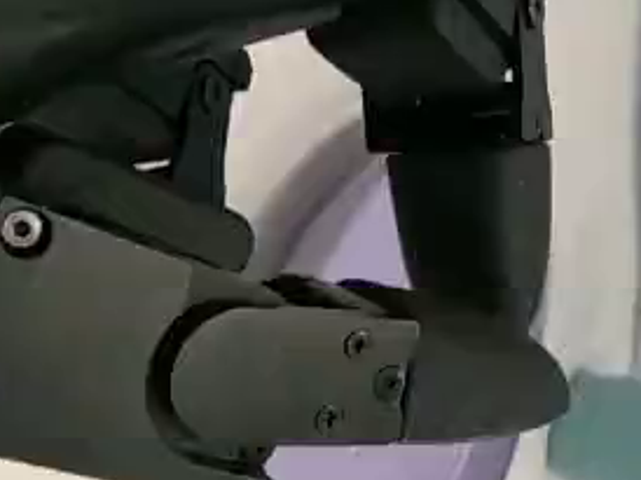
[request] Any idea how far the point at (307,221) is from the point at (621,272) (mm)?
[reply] About 377 mm.
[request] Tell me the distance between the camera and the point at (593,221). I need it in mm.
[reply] About 523 mm.
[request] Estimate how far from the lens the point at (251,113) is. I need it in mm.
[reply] About 244 mm.
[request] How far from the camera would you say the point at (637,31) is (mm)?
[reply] About 524 mm.
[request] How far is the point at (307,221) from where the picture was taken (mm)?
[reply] About 276 mm.
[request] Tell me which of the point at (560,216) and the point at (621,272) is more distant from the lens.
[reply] The point at (621,272).
